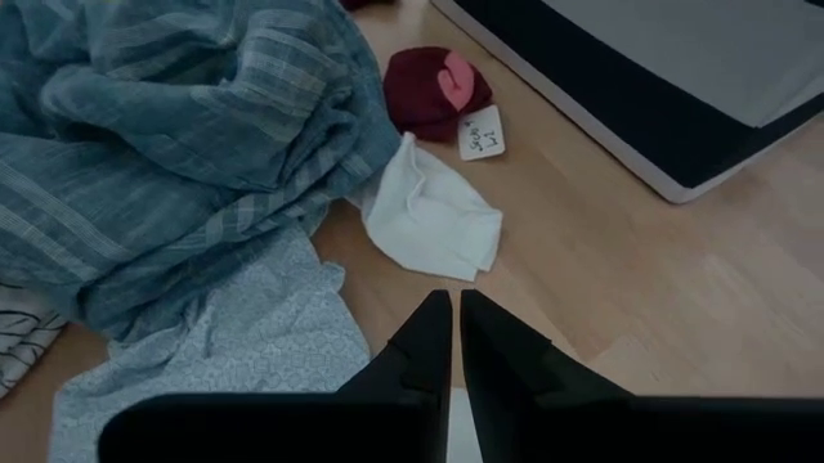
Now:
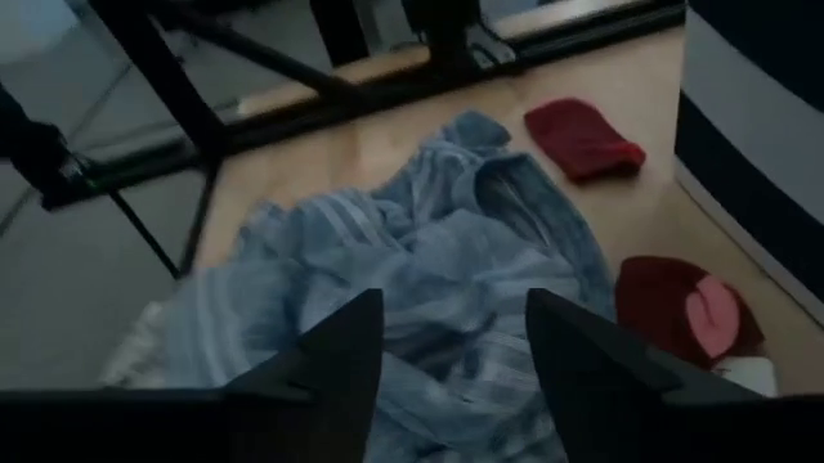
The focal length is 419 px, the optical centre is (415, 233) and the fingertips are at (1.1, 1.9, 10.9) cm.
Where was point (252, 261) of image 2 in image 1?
out of view
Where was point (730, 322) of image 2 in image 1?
[469, 83]
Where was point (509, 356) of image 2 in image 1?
[263, 45]
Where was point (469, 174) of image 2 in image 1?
out of view
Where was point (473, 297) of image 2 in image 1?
[225, 14]
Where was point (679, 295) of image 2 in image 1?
[433, 71]
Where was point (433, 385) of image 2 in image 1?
[196, 87]
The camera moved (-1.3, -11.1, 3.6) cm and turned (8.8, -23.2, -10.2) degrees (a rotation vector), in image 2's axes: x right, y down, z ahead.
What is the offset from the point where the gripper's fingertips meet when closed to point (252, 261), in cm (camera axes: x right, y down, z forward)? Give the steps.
Match in image 1: out of view, so can't triangulate
Estimated depth ≈ 28.9 cm
Right of the camera = (x - centre x) * depth / focal length = (252 - 415) * 28.9 / 419 = -11.2 cm
Down from the camera = (y - centre y) * depth / focal length = (261 - 233) * 28.9 / 419 = 1.9 cm
From the fingertips = (right, down, depth) - fingertips = (-11.2, 1.9, 28.9) - (1.1, 1.9, 10.9) = (-12.3, 0.0, 18.0) cm
If I closed now, would that point be between the fingertips? no
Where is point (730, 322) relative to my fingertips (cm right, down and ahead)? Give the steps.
Match in image 1: (469, 83)
Lens distortion: small
Without the rotation = (469, 83) rotated by (-8.8, 23.2, 10.2) degrees = (679, 164)
Parallax in y = 164 - 322 = -158 px
Pixels from centre = 164 - 233 = -69 px
Depth = (focal length * move down - pixels from centre * move ahead) / parallax = (419 * (-11.1) - (-69) * 3.6) / (-158) = (-4650.9 - (-248.4)) / (-158) = -4402.5 / (-158) = 27.9 cm
Right of the camera ≈ 21.3 cm
Down from the camera ≈ 6.0 cm
From the fingertips = (right, down, depth) - fingertips = (21.3, 6.0, 27.9) - (1.1, 1.9, 10.9) = (20.2, 4.1, 17.0) cm
If I closed now, would that point be between the fingertips? no
